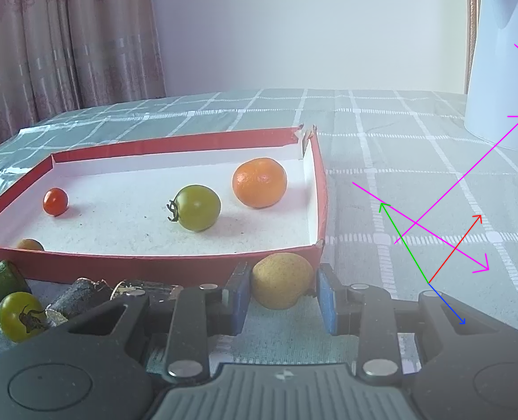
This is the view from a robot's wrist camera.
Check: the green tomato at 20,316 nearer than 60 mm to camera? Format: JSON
{"result": false}

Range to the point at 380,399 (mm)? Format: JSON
{"result_mm": 49}

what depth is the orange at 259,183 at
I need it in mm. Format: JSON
{"result_mm": 258}

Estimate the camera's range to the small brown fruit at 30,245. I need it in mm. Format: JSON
{"result_mm": 211}

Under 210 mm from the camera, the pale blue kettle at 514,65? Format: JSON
{"result": false}

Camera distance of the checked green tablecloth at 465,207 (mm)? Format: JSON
{"result_mm": 241}

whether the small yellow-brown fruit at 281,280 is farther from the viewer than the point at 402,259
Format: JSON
{"result": false}

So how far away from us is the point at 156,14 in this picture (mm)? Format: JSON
{"result_mm": 1204}

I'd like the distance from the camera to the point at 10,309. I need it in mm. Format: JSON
{"result_mm": 151}

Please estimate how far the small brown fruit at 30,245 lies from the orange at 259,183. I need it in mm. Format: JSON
{"result_mm": 189}

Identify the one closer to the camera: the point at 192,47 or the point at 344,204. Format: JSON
{"result": "point at 344,204"}

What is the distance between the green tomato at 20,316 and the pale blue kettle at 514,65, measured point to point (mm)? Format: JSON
{"result_mm": 533}

